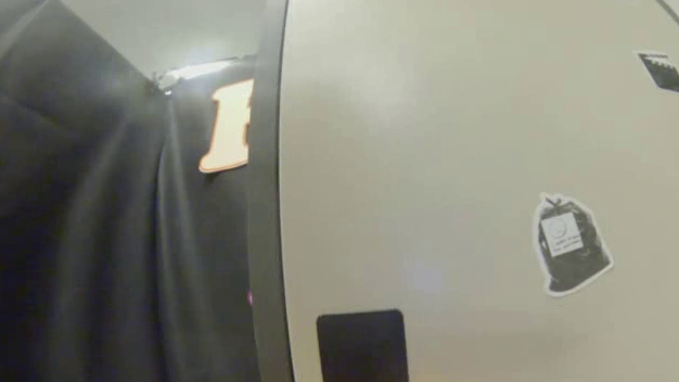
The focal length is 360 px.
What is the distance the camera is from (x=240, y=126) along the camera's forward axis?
79.3 cm

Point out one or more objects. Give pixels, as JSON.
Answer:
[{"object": "black bag-shaped sticker", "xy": [571, 244]}, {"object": "white shoe cabinet door", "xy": [481, 136]}]

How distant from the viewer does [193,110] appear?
90.8 centimetres

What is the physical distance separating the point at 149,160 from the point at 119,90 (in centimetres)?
23.1

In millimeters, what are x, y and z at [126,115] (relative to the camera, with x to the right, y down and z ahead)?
(-524, -240, 750)

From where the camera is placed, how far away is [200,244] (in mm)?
762

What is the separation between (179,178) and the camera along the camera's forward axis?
835 mm

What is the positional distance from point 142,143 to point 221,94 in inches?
9.76

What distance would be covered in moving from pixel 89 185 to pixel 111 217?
102mm

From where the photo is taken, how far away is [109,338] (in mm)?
557

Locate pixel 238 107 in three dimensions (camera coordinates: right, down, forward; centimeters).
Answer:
(-24.6, -23.8, 82.4)

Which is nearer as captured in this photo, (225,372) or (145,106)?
(225,372)

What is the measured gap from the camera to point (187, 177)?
2.714 ft

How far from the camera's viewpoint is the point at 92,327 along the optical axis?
52.5 centimetres

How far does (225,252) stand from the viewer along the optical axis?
0.737 metres

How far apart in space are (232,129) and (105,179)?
1.046 feet
